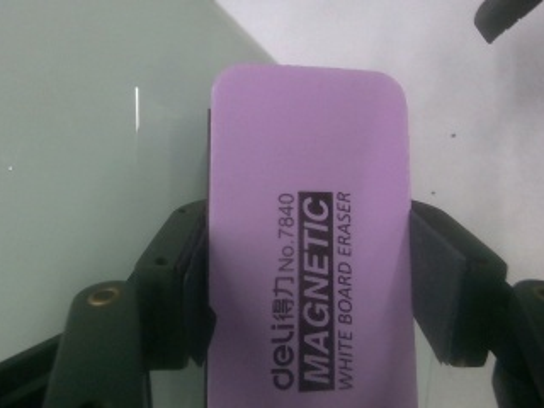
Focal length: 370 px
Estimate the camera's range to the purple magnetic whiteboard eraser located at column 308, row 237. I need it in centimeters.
Around 8 centimeters.
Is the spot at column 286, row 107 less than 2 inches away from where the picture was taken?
No.
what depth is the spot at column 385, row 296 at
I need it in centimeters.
Approximately 8 centimeters.
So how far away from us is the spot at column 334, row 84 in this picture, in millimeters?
That's 84 millimeters.
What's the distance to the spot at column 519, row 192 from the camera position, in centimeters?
22 centimeters.
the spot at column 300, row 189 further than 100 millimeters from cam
No.
